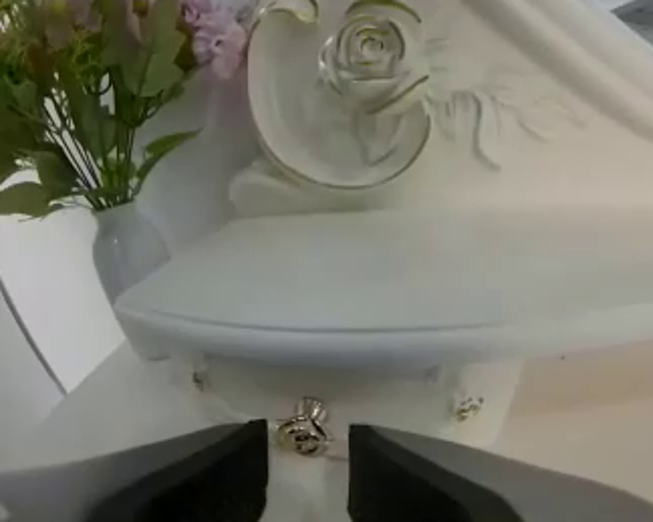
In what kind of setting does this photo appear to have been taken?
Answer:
It appears to be an indoor setting, at a decorative white piece of furniture.
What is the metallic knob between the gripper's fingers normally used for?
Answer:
Pulling open a drawer
Find the depth of the raised shelf located at (468, 287). Use millimetres. A rough figure will do.
Answer:
Judging by eye, the raised shelf located at (468, 287) is 104 mm from the camera.
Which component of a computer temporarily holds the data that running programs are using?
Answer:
Random-access memory (RAM)
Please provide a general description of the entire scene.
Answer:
The photo shows an ornate white piece of furniture with a carved rose and scrollwork, along with a raised ledge and a decorative metallic knob beneath it. A pale vase holding green foliage and pinkish flowers stands to the left. Two dark gripper fingers extend into view from the bottom edge, on either side of the knob.
